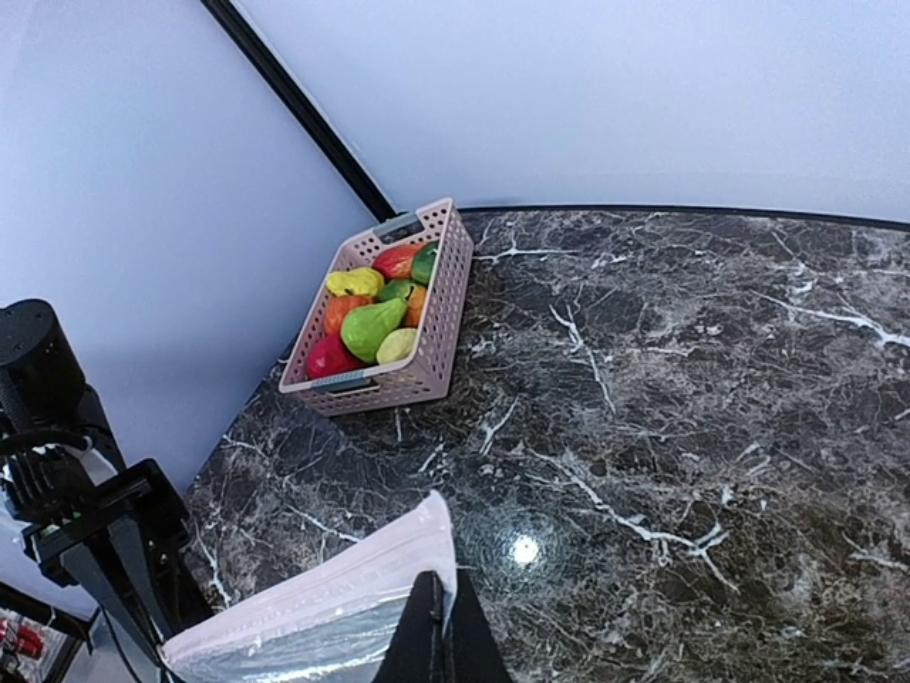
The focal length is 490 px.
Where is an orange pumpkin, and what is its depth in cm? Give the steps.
Pixel: (339, 305)
Opposite edges: (325, 324), (357, 294)
Size in the image = √((357 - 325)² + (324 - 294)²) = 44 px
Physical size ≈ 5.9 cm
Distance from the camera = focal length · physical size / size in the image = 490 · 5.9 / 44 = 65.7 cm
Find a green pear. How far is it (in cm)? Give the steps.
Pixel: (371, 323)
Opposite edges: (351, 352), (384, 302)
Size in the image = √((384 - 351)² + (352 - 302)²) = 60 px
Physical size ≈ 7.2 cm
Distance from the camera = focal length · physical size / size in the image = 490 · 7.2 / 60 = 58.8 cm
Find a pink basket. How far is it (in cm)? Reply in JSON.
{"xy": [418, 377], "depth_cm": 51.8}
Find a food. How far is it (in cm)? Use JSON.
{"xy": [395, 347], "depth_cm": 53.1}
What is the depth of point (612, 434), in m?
0.411
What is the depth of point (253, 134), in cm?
76.7
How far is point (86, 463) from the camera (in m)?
0.218
